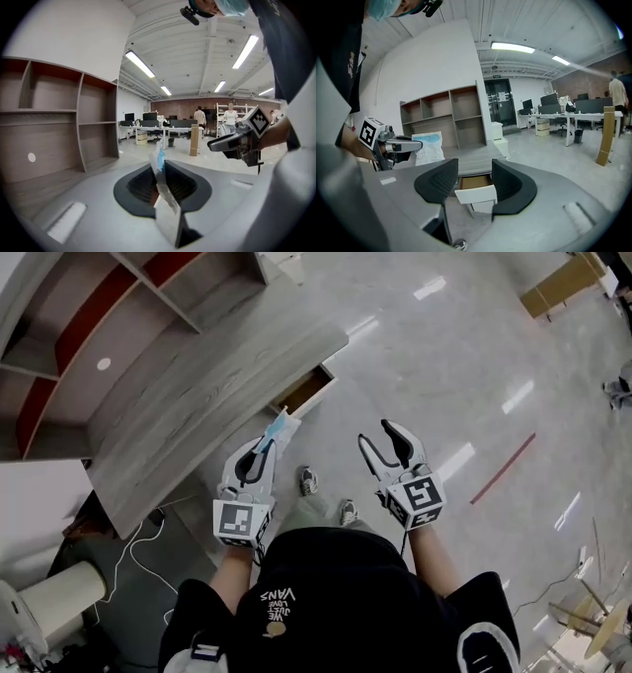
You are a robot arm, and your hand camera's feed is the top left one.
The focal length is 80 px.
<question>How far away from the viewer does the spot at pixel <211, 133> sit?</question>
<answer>~408.0 cm.</answer>
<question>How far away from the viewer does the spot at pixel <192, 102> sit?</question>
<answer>~469.9 cm.</answer>
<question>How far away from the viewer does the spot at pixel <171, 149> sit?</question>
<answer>~260.5 cm.</answer>
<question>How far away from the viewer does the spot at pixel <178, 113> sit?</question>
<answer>~515.0 cm.</answer>
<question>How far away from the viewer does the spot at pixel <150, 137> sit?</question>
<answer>~428.8 cm.</answer>
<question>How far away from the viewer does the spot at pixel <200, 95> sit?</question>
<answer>~444.3 cm.</answer>
